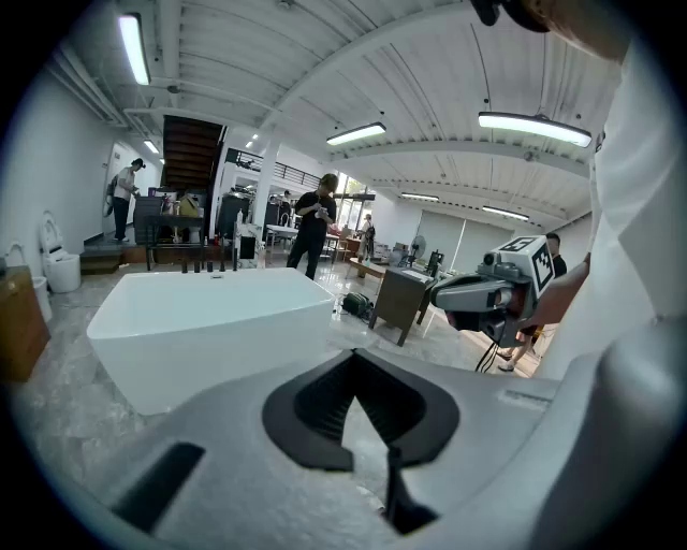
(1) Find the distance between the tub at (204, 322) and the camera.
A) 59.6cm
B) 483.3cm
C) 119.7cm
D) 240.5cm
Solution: A
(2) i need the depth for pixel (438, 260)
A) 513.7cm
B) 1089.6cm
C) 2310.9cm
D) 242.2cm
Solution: A
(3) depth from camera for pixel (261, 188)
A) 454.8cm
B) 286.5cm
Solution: B
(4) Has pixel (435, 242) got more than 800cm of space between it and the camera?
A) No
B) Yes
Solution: A
